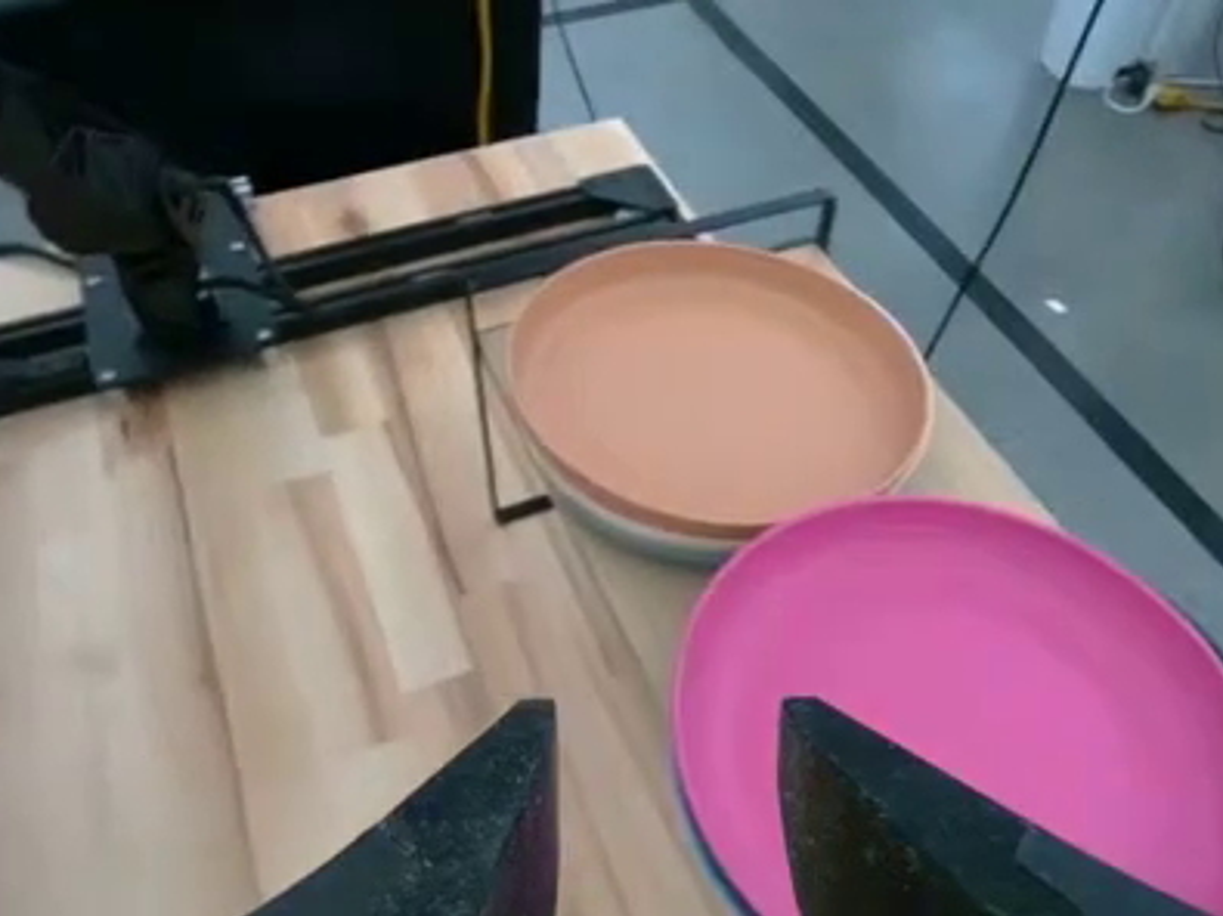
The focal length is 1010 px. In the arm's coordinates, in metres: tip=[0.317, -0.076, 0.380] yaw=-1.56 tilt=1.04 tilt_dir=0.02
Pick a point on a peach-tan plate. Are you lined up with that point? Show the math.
Peach-tan plate: at (719, 379)
Where the gripper would land, going straight down: below the image
Gap right in the image ≈ 0.048 m
Gap up in the image ≈ 0.318 m
Image right, in the arm's axes = (cos(yaw), sin(yaw)) = (cos(-1.56), sin(-1.56)) = (0.011, -1.000)
Image up, in the arm's axes = (-sin(yaw), cos(yaw)) = (1.000, 0.011)
Move = gap right * image right + gap up * image up = 0.048 * (0.011, -1.000) + 0.318 * (1.000, 0.011) = (0.319, -0.045) m
Target = tip + move = (0.317, -0.076) + (0.319, -0.045) = (0.636, -0.121) m
Length of the move = sqrt(0.319^2 + (-0.045)^2) = 0.322 m
Lined up (within 0.02 m)? 0.322 >= 0.02, so no
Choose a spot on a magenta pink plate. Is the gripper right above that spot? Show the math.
Magenta pink plate: at (983, 744)
Where the gripper would land, going straight down: below the image
Gap right in the image ≈ 0.121 m
Gap up in the image ≈ 0.114 m
Image right, in the arm's axes = (cos(yaw), sin(yaw)) = (cos(-1.56), sin(-1.56)) = (0.011, -1.000)
Image up, in the arm's axes = (-sin(yaw), cos(yaw)) = (1.000, 0.011)
Move = gap right * image right + gap up * image up = 0.121 * (0.011, -1.000) + 0.114 * (1.000, 0.011) = (0.115, -0.120) m
Target = tip + move = (0.317, -0.076) + (0.115, -0.120) = (0.432, -0.196) m
Length of the move = sqrt(0.115^2 + (-0.120)^2) = 0.166 m
Lined up (within 0.02 m)? 0.166 >= 0.02, so no
